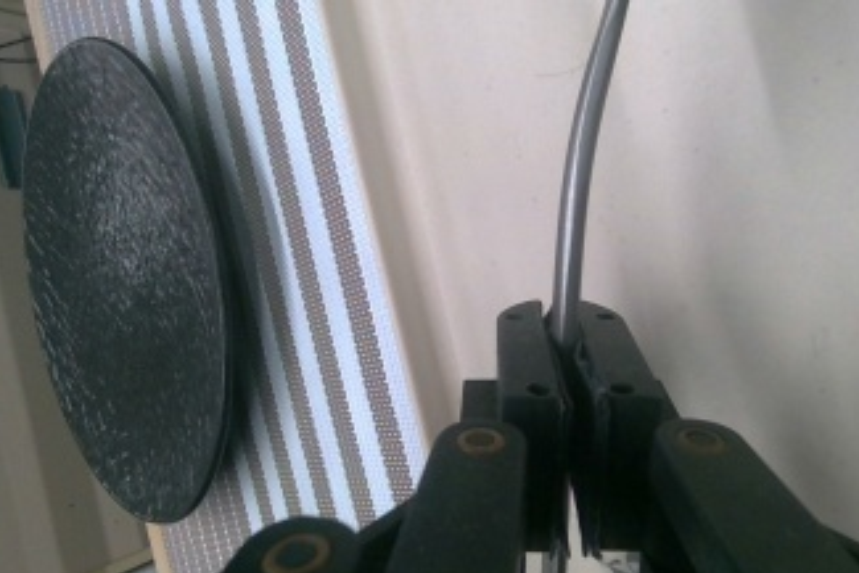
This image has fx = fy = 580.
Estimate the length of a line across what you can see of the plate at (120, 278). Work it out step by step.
Physical span ~ 19.7 cm
Opposite edges: (96, 37), (169, 522)
Span in pixels = sqrt((169 - 96)**2 + (522 - 37)**2) = 490 px
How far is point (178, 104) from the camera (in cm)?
23.4
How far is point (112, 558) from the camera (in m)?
1.135
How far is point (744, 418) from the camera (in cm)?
11.3
